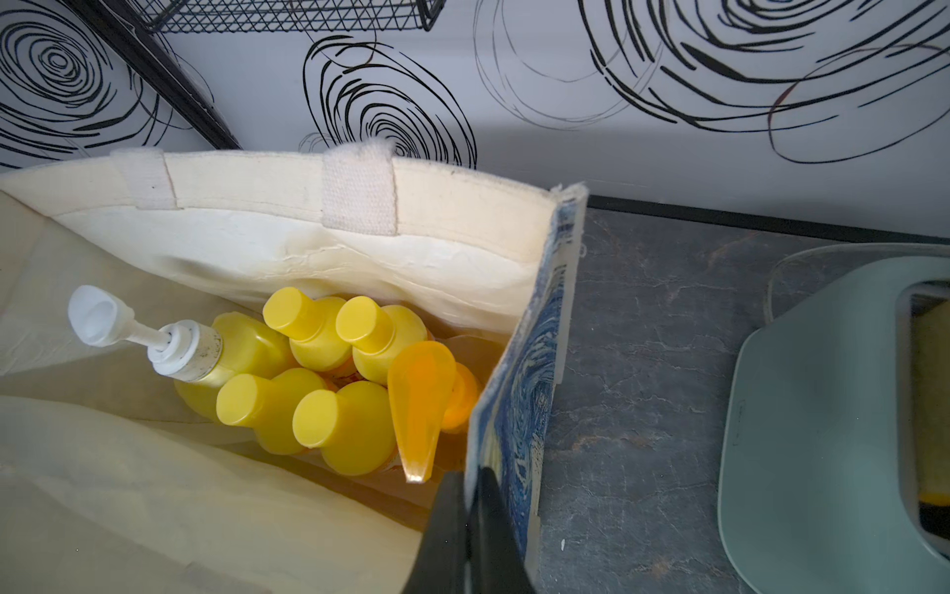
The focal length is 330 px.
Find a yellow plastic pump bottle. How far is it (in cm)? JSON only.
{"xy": [381, 330], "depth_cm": 19.4}
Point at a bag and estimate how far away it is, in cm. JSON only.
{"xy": [123, 223], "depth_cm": 22.6}
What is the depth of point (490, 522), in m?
0.072
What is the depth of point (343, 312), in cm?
19.8
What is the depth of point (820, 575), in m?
0.188
